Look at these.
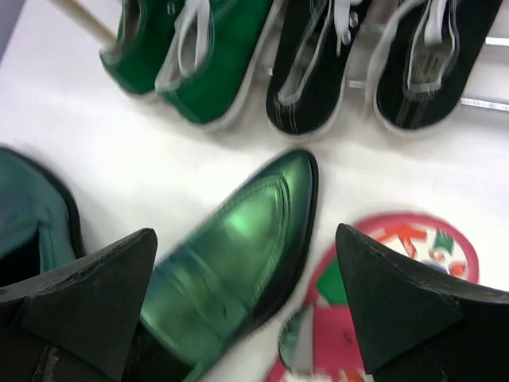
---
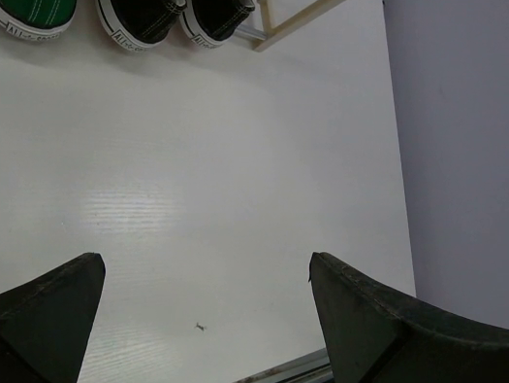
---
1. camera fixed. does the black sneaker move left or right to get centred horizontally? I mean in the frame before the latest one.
left
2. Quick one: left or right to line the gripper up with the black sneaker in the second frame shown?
left
